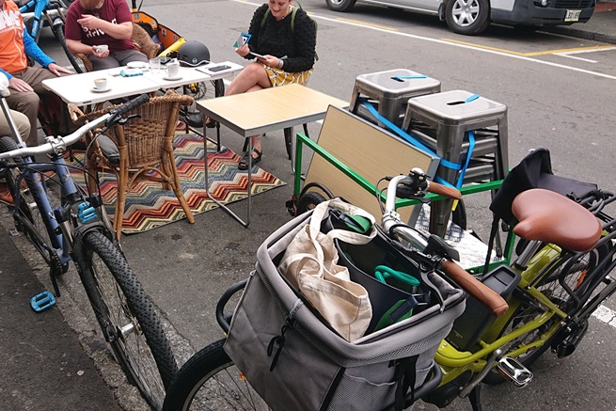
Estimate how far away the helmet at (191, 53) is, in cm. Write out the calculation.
Opposite edges: (176, 53), (210, 53)
Physical span: about 30.2 cm
Span in pixels = 210 - 176 = 34 px
Focal length: about 600 px
Distance from the camera = focal length * physical span / span in pixels = 600 * 30.2 / 34 = 532.9 cm
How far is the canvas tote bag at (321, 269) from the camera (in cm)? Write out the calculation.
Opposite edges: (338, 198), (338, 334)
Physical span: about 36.3 cm
Span in pixels = 334 - 198 = 136 px
Distance from the camera = focal length * physical span / span in pixels = 600 * 36.3 / 136 = 160.1 cm
